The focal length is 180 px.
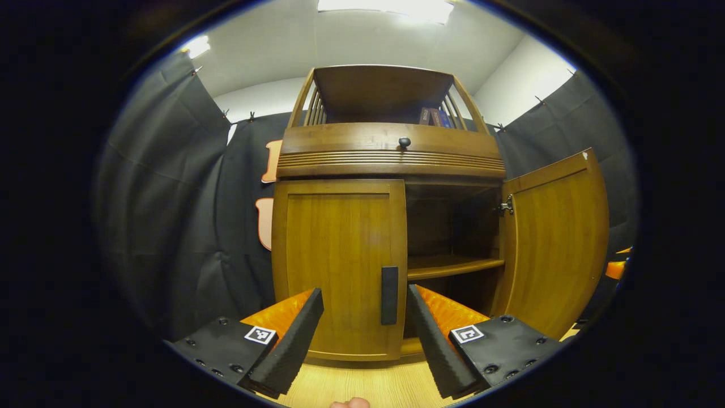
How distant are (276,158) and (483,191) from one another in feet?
3.219

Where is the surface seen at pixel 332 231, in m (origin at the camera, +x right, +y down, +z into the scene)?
(-0.060, 0.056, 0.362)

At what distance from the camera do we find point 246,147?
94.5 cm

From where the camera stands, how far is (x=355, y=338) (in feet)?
1.043

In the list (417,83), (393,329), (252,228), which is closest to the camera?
(393,329)

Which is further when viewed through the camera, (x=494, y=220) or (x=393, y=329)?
(x=494, y=220)

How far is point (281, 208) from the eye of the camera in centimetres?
36.5

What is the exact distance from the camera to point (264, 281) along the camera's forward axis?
0.836 metres

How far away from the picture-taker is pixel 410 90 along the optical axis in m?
0.653

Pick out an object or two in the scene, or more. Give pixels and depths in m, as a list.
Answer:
- inner shelf (453, 264): 0.418 m
- shoe cabinet (391, 153): 0.389 m

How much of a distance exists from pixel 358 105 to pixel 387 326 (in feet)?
3.278

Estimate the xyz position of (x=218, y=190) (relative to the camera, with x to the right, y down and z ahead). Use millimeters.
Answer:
(-852, -111, 822)

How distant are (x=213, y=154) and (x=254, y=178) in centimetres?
37.5

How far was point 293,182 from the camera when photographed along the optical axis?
1.244 ft

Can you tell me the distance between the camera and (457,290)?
583mm

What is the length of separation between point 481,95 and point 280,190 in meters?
2.642

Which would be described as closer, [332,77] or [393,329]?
[393,329]

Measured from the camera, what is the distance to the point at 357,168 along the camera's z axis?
1.247 feet
